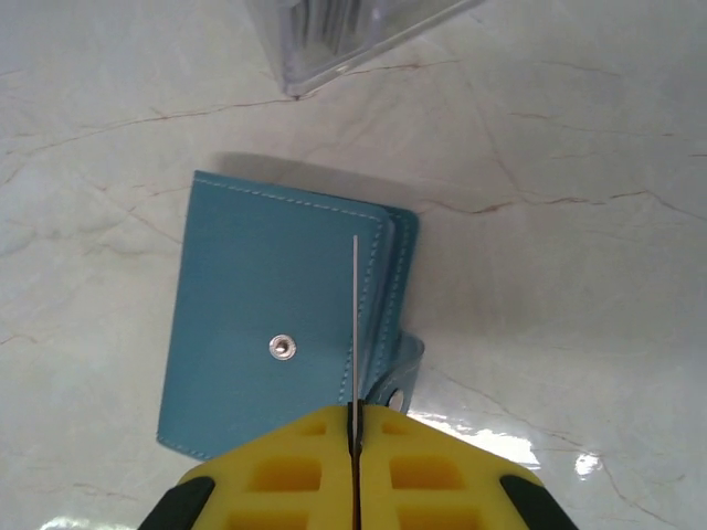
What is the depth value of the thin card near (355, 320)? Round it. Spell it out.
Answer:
thirteen centimetres
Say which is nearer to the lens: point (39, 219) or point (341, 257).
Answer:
point (341, 257)
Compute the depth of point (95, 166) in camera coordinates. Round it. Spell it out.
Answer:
eighteen centimetres
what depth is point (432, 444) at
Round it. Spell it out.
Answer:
seven centimetres
